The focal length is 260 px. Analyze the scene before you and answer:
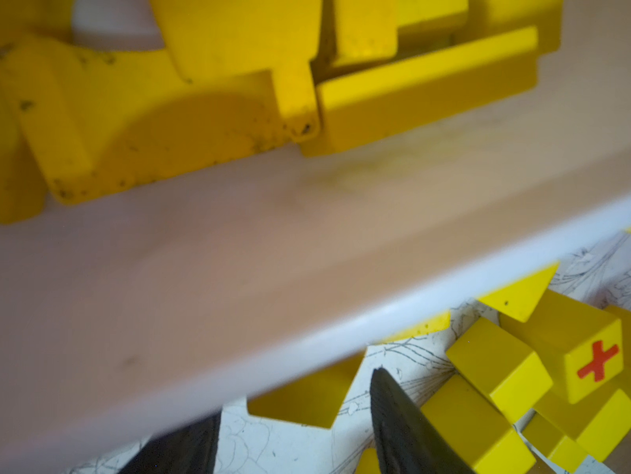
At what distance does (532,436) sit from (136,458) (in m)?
0.200

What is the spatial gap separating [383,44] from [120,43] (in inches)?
2.69

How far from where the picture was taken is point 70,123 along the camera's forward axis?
1.89 inches

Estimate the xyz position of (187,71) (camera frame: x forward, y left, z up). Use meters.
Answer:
(0.049, 0.025, 0.030)

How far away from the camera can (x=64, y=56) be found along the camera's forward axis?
0.158 ft

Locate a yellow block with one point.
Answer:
(303,399)

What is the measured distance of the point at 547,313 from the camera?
123mm

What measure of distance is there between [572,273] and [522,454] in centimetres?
8.5

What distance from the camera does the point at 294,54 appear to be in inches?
2.15

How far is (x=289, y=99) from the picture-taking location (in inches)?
2.23

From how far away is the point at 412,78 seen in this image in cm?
6.2

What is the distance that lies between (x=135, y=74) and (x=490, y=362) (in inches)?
6.03

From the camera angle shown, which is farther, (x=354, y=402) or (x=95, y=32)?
(x=354, y=402)

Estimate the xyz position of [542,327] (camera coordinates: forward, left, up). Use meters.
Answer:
(0.119, -0.095, -0.036)

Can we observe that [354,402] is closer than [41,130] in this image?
No

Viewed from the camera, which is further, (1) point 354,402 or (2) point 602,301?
(2) point 602,301

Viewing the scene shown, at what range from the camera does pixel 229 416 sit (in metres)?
0.107

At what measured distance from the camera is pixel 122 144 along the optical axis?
58mm
